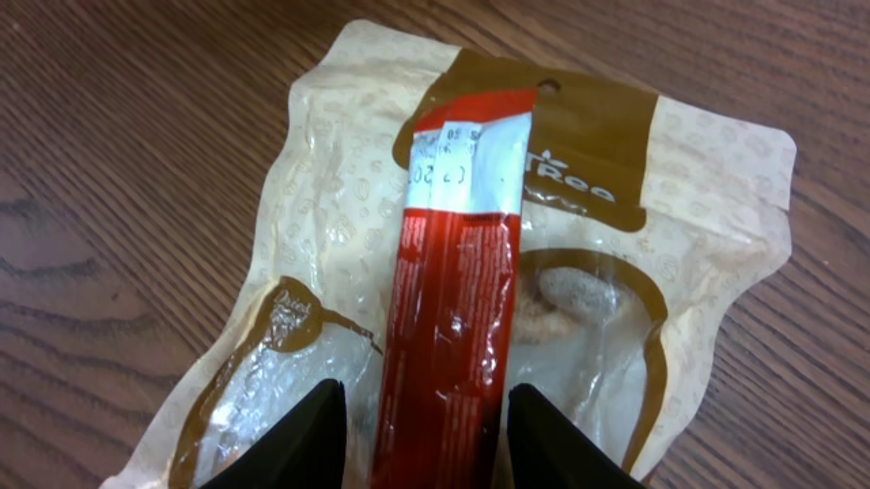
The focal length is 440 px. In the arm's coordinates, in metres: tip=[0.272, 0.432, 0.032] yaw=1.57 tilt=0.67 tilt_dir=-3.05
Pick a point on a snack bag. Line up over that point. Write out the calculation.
Snack bag: at (657, 178)
Going straight down, the gripper lands at: (430, 404)
Gap right in the picture ≈ 0.064 m
Gap up in the picture ≈ 0.060 m
Picture right, in the arm's axes = (cos(yaw), sin(yaw)) = (cos(1.57), sin(1.57)) = (0.001, 1.000)
Picture up, in the arm's axes = (-sin(yaw), cos(yaw)) = (-1.000, 0.001)
Move = gap right × picture right + gap up × picture up = 0.064 × (0.001, 1.000) + 0.060 × (-1.000, 0.001) = (-0.060, 0.064) m
New position = tip + move = (0.272, 0.432) + (-0.060, 0.064) = (0.212, 0.496) m
Distance to move = √((-0.060)² + 0.064²) = 0.088 m
Lined up before the move (within 0.02 m)? 0.088 ≥ 0.02, so no
